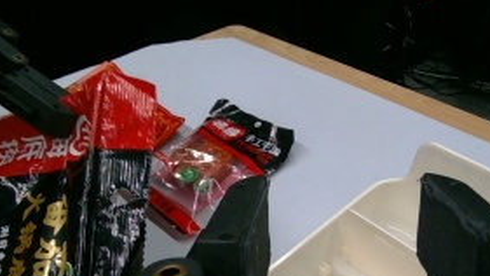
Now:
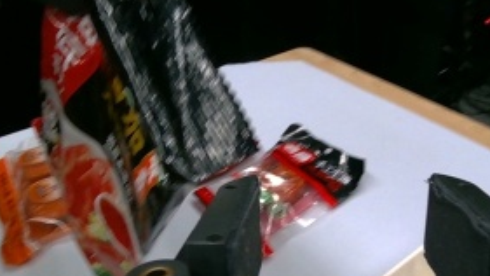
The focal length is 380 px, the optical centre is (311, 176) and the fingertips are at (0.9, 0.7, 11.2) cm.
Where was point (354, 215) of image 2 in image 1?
[285, 186]
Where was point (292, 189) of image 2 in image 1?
[218, 164]
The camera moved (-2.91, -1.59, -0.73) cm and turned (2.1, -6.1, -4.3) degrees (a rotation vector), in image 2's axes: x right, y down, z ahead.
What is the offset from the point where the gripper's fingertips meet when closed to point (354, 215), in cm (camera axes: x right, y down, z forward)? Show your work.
In image 1: (285, 186)
Lens distortion: small
Without the rotation = (285, 186) rotated by (-2.1, 6.1, 4.3) degrees = (324, 199)
Shift in x = 324 - 354 = -30 px
Pixels from centre = 324 - 311 = 13 px
Depth = (focal length × move right - pixels from centre × move ahead) / shift = (380 × (-2.91) - 13 × (-0.73)) / (-30) = (-1105.8 - (-9.49)) / (-30) = -1096.31 / (-30) = 36.5 cm
Right of the camera = (x - centre x) × depth / focal length = (354 - 311) × 36.5 / 380 = 4.1 cm
Down from the camera = (y - centre y) × depth / focal length = (215 - 176) × 36.5 / 380 = 3.7 cm
From the fingertips = (right, down, depth) - fingertips = (4.1, 3.7, 36.5) - (0.9, 0.7, 11.2) = (3.2, 3.0, 25.3) cm
Between the fingers? no
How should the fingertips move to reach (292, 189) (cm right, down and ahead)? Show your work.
In image 1: (218, 164)
Lens distortion: small
Without the rotation = (218, 164) rotated by (-2.1, 6.1, 4.3) degrees = (261, 173)
Shift in x = 261 - 292 = -31 px
Pixels from centre = 261 - 311 = -50 px
Depth = (focal length × move right - pixels from centre × move ahead) / shift = (380 × (-2.91) - (-50) × (-0.73)) / (-31) = (-1105.8 - 36.5) / (-31) = -1142.3 / (-31) = 36.8 cm
Right of the camera = (x - centre x) × depth / focal length = (292 - 311) × 36.8 / 380 = -1.8 cm
Down from the camera = (y - centre y) × depth / focal length = (189 - 176) × 36.8 / 380 = 1.3 cm
From the fingertips = (right, down, depth) - fingertips = (-1.8, 1.3, 36.8) - (0.9, 0.7, 11.2) = (-2.7, 0.6, 25.6) cm
Between the fingers? no
